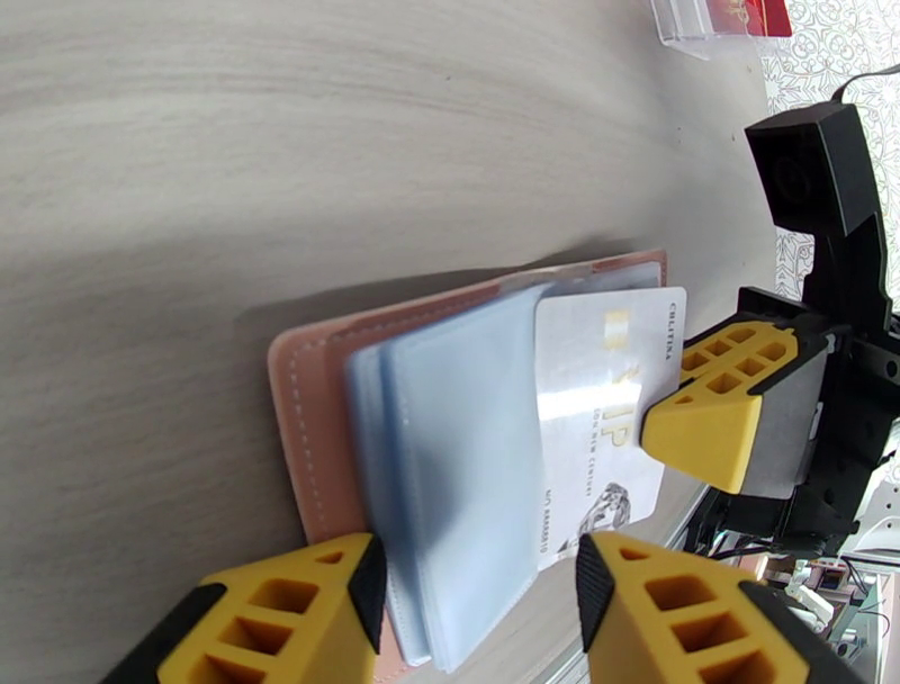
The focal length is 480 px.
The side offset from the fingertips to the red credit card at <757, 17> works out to 16.8 centimeters to the right.
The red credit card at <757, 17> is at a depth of 17.8 centimeters.
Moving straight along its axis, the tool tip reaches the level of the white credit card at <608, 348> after 5.4 centimeters.
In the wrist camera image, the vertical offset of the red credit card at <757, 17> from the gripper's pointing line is 16.4 centimeters up.
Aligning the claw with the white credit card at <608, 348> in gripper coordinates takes 3.8 centimeters to the right and 2.2 centimeters up.
